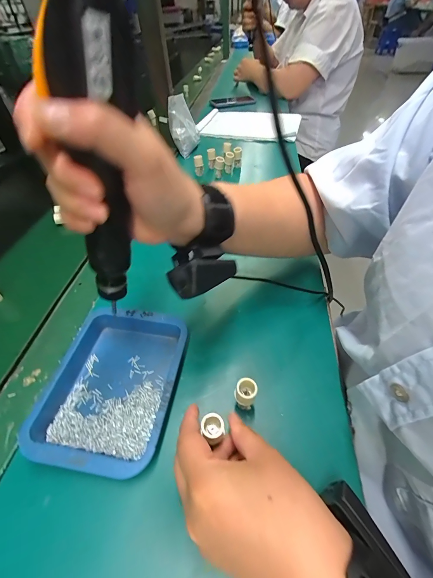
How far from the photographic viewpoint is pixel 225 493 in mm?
159

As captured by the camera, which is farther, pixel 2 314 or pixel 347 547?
pixel 2 314

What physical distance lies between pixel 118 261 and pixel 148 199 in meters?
0.062

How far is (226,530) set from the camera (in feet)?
0.486

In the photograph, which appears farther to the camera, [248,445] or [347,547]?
[248,445]

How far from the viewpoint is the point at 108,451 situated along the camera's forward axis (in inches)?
9.15

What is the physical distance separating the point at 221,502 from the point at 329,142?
1.390 m

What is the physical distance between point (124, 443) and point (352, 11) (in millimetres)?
1336

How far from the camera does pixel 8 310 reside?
39.7 cm

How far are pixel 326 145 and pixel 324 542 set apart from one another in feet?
4.523

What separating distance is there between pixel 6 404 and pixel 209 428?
20.9 cm

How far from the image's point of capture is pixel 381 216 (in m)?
0.245

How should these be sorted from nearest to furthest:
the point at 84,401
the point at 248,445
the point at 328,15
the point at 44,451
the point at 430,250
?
the point at 430,250 < the point at 248,445 < the point at 44,451 < the point at 84,401 < the point at 328,15

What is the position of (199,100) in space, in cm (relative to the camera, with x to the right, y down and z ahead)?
(-6.9, -75.2, 106.1)

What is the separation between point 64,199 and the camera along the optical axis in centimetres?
16.4

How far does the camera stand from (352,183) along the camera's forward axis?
263mm

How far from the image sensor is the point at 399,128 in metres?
0.224

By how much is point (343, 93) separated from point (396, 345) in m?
1.259

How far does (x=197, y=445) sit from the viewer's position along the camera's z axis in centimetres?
19.0

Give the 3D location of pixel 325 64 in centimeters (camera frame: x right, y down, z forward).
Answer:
(38.1, -78.7, 93.4)

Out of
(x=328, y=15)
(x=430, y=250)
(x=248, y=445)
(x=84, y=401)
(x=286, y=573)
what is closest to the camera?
(x=286, y=573)

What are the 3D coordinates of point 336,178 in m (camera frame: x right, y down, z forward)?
(0.127, -0.116, 0.281)

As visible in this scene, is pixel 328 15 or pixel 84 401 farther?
pixel 328 15
